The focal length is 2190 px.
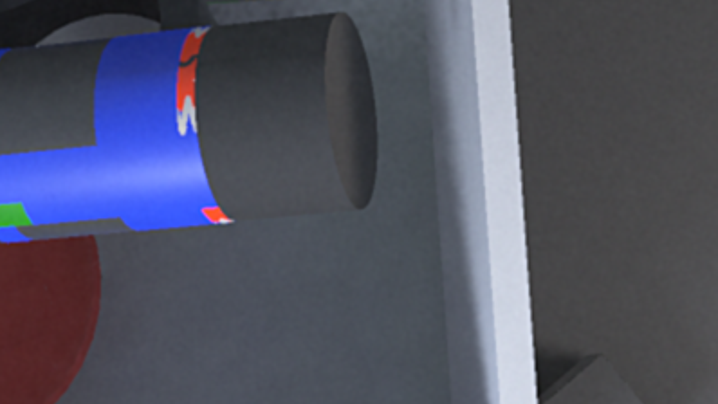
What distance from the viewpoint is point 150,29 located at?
863 mm

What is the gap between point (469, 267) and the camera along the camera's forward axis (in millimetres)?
717

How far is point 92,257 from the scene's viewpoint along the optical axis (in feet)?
2.59

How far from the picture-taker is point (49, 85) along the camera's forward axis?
65.9 cm

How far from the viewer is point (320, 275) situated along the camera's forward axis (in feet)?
2.81
